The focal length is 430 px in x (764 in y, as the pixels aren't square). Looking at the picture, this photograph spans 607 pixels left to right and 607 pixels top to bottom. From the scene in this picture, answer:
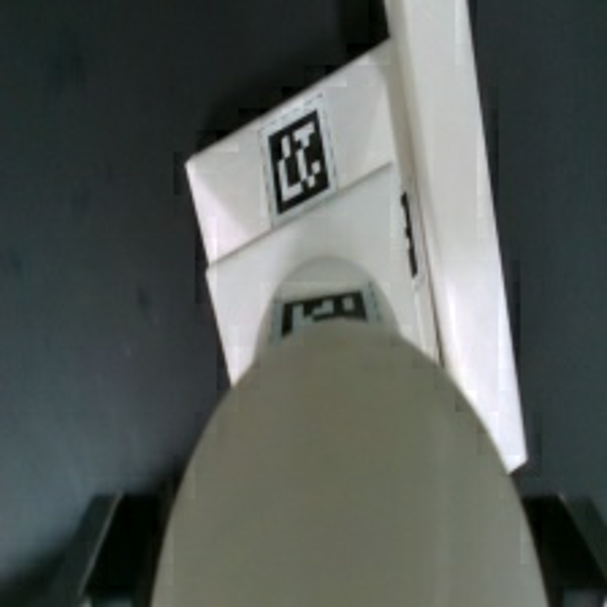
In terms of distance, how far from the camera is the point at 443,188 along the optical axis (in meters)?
0.154

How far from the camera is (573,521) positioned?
8.3cm

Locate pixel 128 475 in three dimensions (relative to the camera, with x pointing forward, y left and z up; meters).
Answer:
(0.202, 0.084, -0.047)

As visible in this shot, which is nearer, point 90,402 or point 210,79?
point 210,79

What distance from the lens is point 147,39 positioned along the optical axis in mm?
173

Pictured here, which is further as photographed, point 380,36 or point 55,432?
point 55,432

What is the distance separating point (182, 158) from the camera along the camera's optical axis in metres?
0.180

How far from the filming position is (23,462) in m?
0.200

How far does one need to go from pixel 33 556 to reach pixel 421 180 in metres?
0.206

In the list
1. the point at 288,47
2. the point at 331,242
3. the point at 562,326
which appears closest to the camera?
the point at 331,242

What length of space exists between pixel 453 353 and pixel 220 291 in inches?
3.66

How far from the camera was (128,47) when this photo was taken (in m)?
0.173

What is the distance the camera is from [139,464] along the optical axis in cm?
20.1

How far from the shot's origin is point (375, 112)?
164 mm

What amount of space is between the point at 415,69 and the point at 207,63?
0.273ft

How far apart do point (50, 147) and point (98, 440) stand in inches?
2.98

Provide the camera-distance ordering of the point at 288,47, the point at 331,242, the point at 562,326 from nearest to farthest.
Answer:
the point at 331,242
the point at 288,47
the point at 562,326

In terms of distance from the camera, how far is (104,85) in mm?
175

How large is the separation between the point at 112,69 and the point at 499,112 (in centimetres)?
16.0

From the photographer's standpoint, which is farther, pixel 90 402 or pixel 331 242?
pixel 90 402

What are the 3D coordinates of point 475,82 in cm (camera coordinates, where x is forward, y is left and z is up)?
(14.8, -5.8, 4.2)

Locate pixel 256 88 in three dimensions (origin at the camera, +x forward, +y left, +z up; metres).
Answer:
(0.176, 0.021, 0.049)

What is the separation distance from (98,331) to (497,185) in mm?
178
